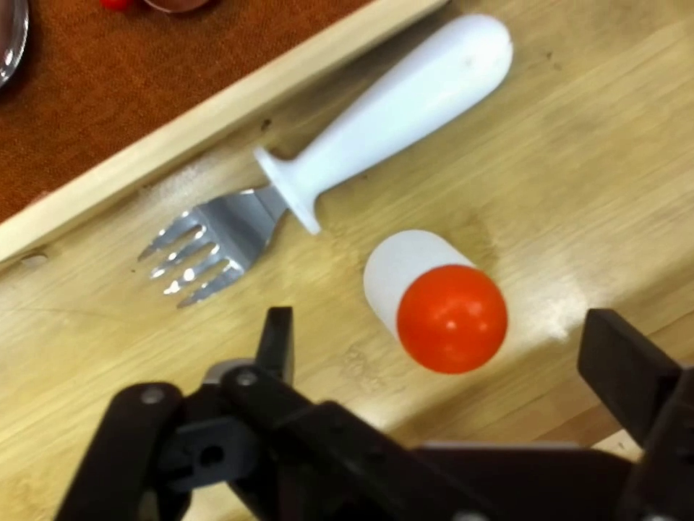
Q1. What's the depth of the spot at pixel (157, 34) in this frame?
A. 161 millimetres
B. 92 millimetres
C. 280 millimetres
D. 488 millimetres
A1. C

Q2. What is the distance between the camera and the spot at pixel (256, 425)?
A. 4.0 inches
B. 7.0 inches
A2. A

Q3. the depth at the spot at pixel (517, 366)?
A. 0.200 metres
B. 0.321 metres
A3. A

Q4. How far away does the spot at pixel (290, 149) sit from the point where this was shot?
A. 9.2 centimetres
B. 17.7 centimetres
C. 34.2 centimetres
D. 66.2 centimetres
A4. B

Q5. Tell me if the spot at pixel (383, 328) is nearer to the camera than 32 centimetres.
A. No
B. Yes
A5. B

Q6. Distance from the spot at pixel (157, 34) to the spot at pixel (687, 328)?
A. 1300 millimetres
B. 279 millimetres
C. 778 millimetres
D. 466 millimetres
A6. B

